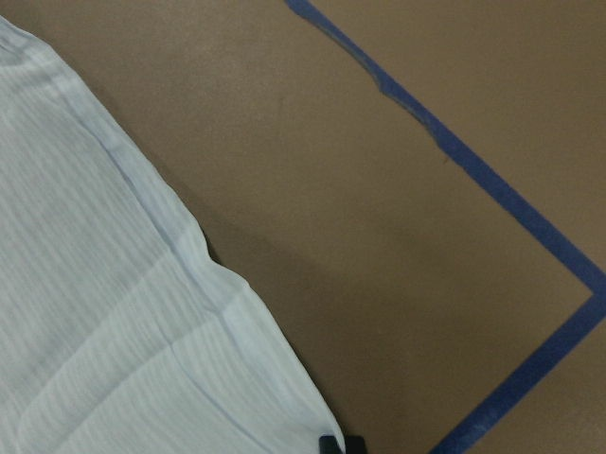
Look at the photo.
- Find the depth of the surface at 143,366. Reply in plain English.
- About 20.5cm.
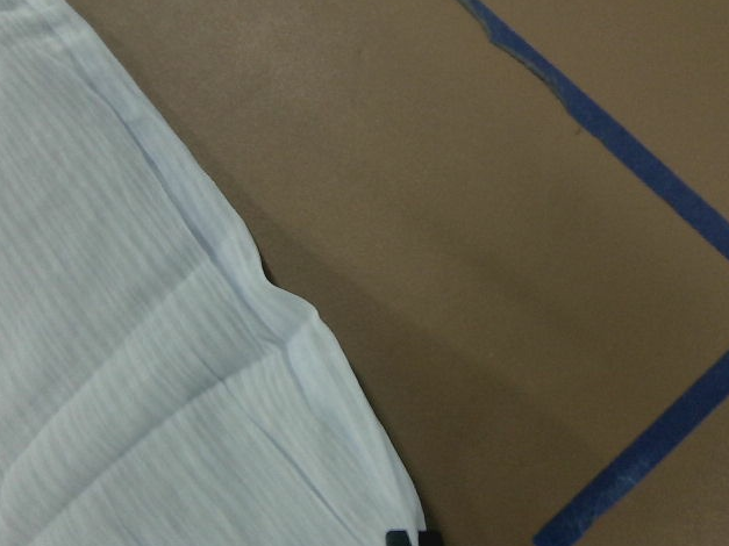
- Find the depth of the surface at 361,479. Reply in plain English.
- About 17.8cm.
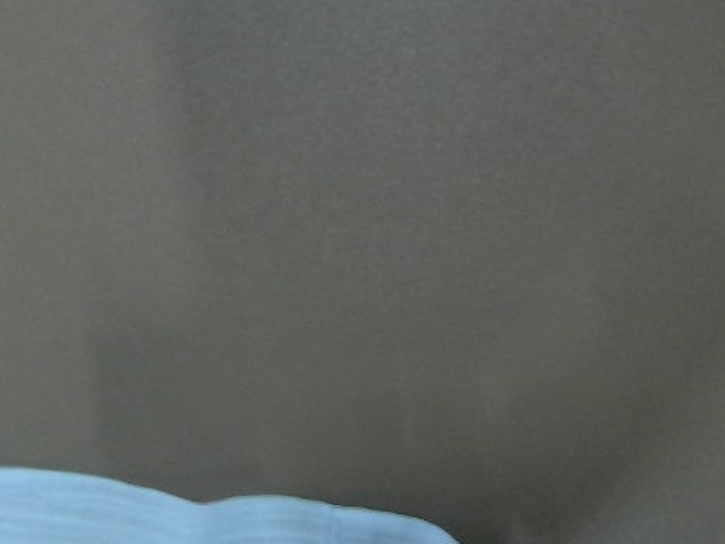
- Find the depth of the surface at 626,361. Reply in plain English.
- About 14.8cm.
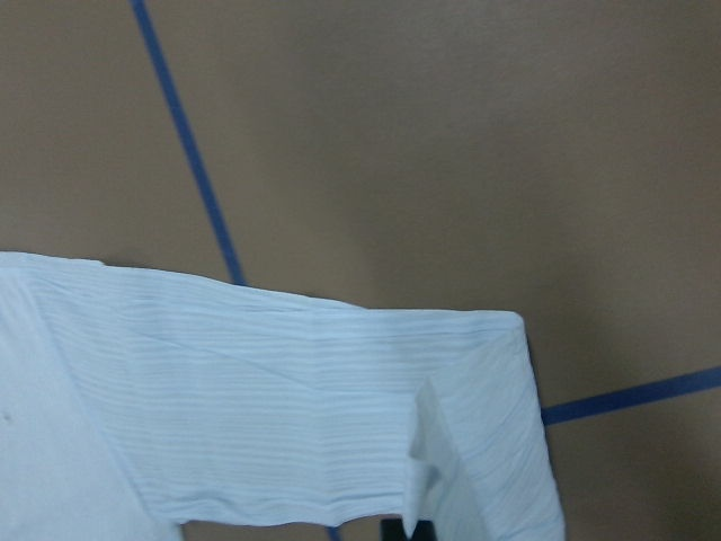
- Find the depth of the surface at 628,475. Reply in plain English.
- About 28.1cm.
